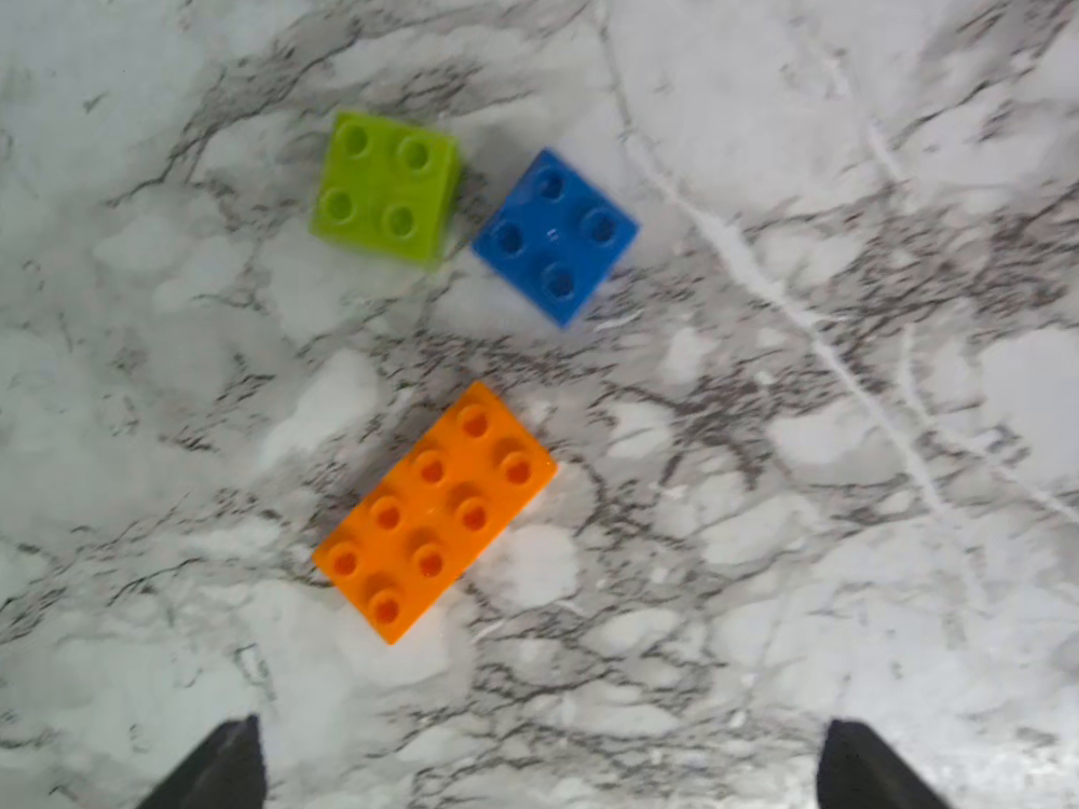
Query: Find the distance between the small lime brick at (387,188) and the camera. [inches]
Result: The small lime brick at (387,188) sits about 7.2 inches away.
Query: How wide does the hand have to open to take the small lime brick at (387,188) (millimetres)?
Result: That'd be about 34 millimetres.
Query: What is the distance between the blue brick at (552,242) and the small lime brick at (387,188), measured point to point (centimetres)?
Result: Just about 4.4 centimetres.
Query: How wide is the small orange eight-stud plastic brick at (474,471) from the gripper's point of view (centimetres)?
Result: I'd say 3.1 centimetres.
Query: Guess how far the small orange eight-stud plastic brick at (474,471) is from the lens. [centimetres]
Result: 19.0 centimetres.
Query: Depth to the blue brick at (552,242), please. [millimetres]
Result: 182 millimetres or so.
